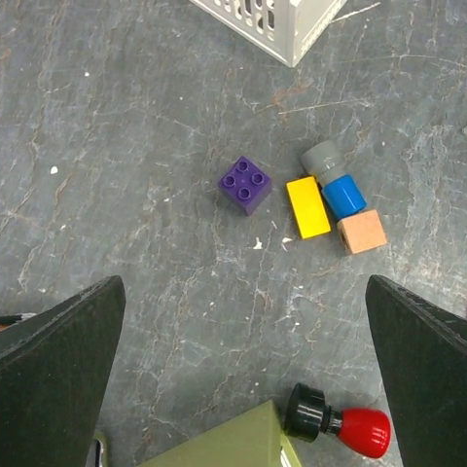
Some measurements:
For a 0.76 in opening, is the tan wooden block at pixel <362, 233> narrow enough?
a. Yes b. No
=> b
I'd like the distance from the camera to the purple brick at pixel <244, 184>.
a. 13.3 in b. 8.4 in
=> a
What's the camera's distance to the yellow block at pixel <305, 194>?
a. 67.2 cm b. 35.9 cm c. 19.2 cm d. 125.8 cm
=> b
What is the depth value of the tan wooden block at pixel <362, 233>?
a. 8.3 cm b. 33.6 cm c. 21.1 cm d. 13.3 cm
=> b
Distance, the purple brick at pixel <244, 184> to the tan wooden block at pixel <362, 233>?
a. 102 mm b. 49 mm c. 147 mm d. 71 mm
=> a
